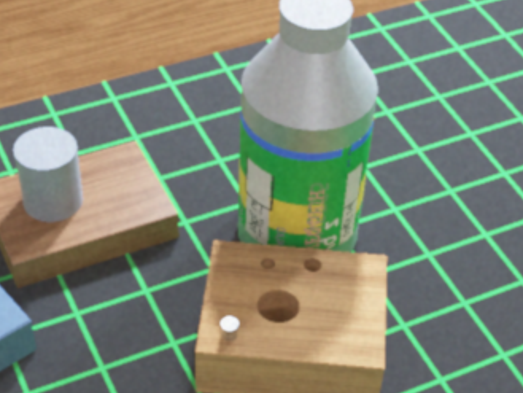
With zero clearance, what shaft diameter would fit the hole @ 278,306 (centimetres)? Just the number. 1.9
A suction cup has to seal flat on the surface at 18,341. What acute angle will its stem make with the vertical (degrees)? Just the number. 90
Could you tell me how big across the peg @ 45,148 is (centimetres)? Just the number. 2.9
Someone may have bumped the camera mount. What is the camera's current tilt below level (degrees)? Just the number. 45
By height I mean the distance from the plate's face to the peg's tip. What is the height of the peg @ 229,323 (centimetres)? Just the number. 0.8
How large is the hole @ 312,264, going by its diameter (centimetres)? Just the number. 0.9
